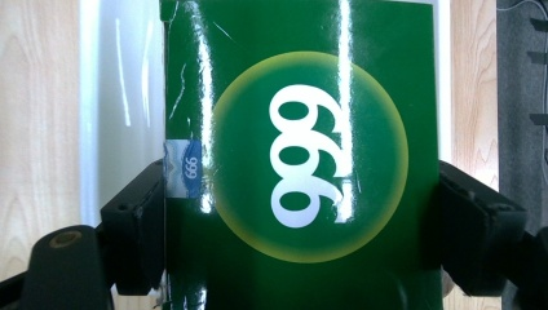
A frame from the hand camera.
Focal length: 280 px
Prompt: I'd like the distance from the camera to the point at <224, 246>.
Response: Around 8 cm.

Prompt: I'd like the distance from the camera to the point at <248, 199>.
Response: Around 8 cm.

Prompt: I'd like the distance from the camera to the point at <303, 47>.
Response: Around 8 cm.

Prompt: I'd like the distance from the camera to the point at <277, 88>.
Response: Around 8 cm.

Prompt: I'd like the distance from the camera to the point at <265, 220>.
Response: Around 8 cm.

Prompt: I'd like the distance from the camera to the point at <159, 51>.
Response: Around 24 cm.

